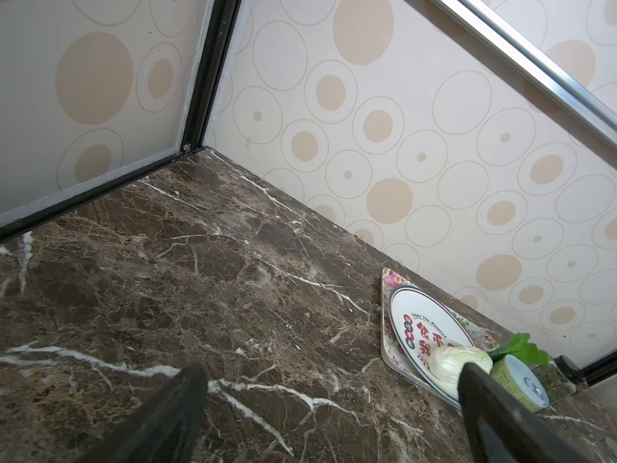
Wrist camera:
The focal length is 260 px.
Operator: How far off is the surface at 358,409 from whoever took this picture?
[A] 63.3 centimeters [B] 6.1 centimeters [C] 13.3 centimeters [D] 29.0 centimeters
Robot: D
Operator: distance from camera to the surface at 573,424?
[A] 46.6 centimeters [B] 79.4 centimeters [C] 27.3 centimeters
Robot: A
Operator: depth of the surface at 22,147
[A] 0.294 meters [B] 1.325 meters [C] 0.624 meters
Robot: A
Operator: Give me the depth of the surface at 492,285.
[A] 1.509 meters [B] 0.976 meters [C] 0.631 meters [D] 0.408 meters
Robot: C
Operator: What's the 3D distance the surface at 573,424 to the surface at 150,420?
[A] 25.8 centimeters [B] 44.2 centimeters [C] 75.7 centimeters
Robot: C
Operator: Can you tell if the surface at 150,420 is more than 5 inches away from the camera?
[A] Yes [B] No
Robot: B
